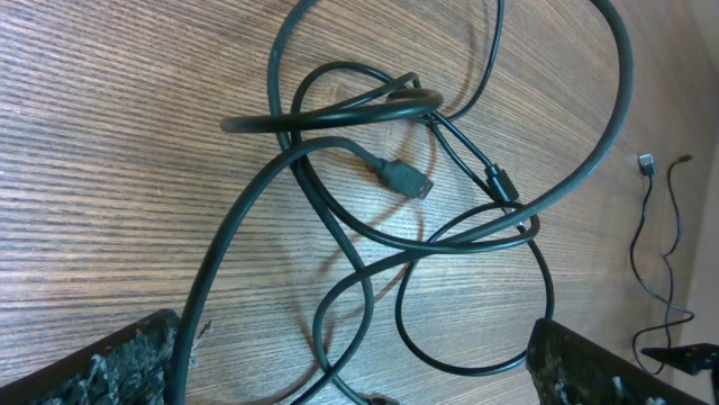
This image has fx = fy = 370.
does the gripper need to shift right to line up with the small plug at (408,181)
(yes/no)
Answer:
Yes.
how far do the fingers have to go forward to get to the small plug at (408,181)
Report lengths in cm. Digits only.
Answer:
10.7
